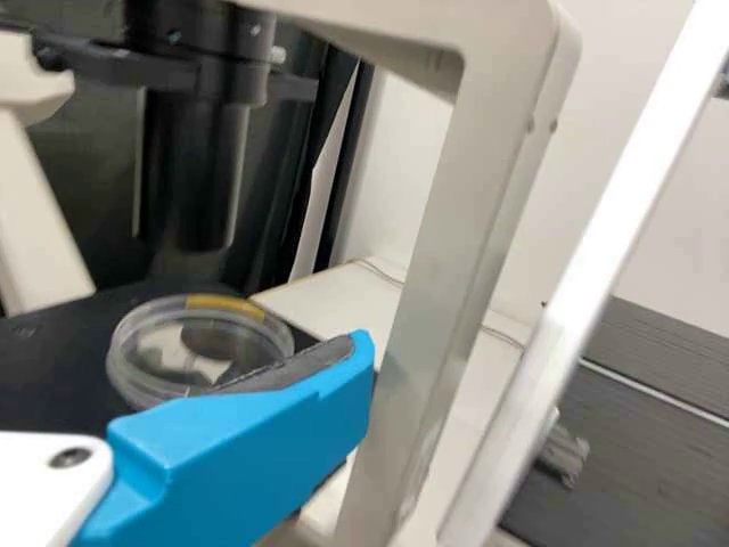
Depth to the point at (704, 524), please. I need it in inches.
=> 12.0 in from the camera.
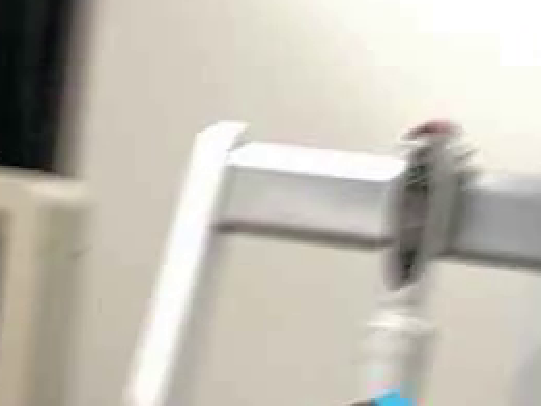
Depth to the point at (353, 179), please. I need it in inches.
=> 18.6 in from the camera.
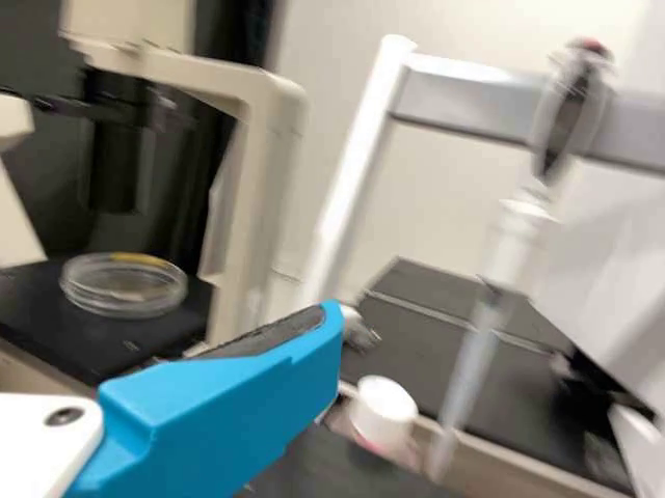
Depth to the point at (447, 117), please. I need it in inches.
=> 12.8 in from the camera.
